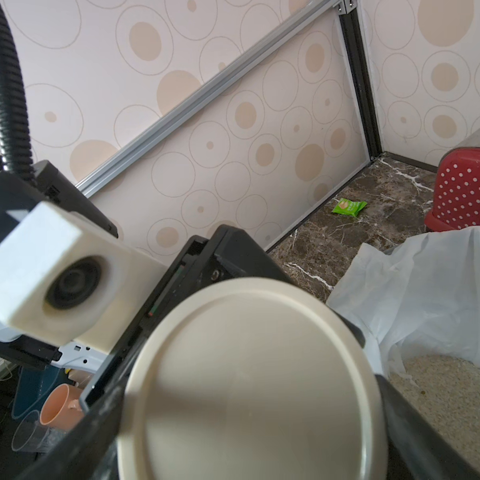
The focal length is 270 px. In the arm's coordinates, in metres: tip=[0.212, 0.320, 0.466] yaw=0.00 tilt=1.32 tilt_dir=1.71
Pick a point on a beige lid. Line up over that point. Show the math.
Beige lid: at (253, 395)
Spot straight below the gripper: (252, 391)
Error right in the image: about 0.004 m
Error up in the image: about -0.004 m
Image right, in the arm's axes = (cos(yaw), sin(yaw)) = (cos(0.00), sin(0.00)) = (1.000, 0.000)
Image up, in the arm's axes = (-sin(yaw), cos(yaw)) = (0.000, 1.000)
Move = error right * image right + error up * image up = 0.004 * (1.000, 0.000) + (-0.004) * (0.000, 1.000) = (0.004, -0.004) m
New position = tip + move = (0.212, 0.320) + (0.004, -0.004) = (0.216, 0.316) m
Distance to move = sqrt(0.004^2 + (-0.004)^2) = 0.006 m
Lined up before the move (within 0.02 m)? 0.006 < 0.02, so yes
